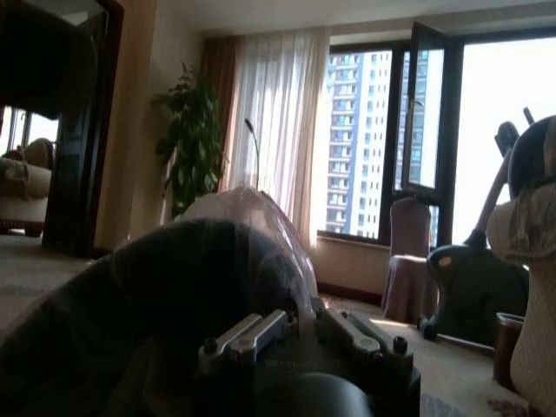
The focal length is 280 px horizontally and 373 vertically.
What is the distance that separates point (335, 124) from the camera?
3.416 metres

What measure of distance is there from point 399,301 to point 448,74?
202.7cm

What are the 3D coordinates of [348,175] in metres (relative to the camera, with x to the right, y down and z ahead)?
(0.806, -0.342, 3.332)

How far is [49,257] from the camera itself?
2.606 meters

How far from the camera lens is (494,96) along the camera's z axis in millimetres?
2958

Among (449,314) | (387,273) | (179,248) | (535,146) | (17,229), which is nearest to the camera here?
(179,248)

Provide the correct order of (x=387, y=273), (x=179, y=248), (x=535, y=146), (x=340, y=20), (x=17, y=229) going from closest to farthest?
(x=179, y=248), (x=535, y=146), (x=387, y=273), (x=340, y=20), (x=17, y=229)

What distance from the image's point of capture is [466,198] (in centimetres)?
291.4

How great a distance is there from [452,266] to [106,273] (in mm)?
2301

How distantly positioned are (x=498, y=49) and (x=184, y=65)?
136.29 inches

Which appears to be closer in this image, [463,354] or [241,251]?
[241,251]

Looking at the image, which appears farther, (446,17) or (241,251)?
(446,17)

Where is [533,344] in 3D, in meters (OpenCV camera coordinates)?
(0.951, 0.368, 1.056)

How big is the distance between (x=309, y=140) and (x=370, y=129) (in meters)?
0.725

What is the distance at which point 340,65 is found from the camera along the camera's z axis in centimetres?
347.6

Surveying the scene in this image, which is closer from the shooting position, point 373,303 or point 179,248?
point 179,248

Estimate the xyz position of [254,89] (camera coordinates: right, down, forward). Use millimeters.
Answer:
(-327, -1200, 3625)

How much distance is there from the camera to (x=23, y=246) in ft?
9.561

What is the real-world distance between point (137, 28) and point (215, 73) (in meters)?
0.973

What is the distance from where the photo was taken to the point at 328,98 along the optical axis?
3.478 meters

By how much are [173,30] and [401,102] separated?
8.812ft

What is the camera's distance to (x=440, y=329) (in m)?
2.009

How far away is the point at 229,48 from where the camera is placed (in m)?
3.698
